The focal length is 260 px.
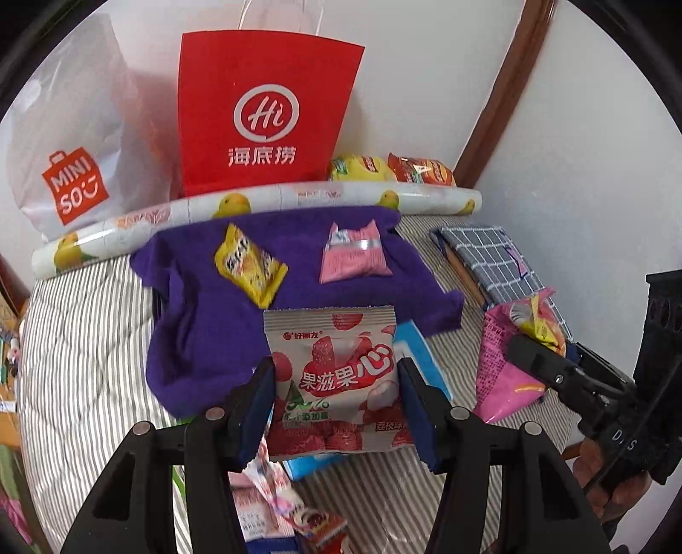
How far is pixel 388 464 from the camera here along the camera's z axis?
0.213 metres

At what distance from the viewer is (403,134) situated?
0.506 m

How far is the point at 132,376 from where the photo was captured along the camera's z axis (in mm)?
197

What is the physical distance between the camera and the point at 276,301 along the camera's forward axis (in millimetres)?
289

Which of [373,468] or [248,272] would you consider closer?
[373,468]

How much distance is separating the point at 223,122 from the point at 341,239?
0.218 metres

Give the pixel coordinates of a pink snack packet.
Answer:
(354,255)

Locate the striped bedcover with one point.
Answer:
(81, 349)

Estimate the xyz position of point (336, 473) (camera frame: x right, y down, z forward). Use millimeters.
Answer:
(0, 161, 199)

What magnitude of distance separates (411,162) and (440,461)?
585 mm

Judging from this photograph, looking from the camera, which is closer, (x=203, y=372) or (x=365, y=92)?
(x=203, y=372)

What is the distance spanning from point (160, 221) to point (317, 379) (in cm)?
28.8

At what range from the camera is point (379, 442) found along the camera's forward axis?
100mm

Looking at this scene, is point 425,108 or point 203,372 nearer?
point 203,372

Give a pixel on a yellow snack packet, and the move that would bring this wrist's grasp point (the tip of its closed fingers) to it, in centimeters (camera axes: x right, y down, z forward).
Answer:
(249, 265), offset (-9.0, -6.6, 13.0)

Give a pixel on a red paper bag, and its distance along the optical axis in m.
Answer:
[264, 110], 0.259 m

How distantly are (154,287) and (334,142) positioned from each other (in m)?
0.314

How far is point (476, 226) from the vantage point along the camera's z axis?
0.476 metres

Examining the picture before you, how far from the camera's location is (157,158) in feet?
0.850

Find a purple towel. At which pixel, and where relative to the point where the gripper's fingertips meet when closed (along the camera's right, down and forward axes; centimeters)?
(205, 337), offset (-13.2, 0.7, 10.8)

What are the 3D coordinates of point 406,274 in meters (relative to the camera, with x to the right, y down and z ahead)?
(0.097, -0.030, 0.352)

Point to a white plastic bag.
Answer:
(73, 140)

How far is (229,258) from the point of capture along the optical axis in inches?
10.39
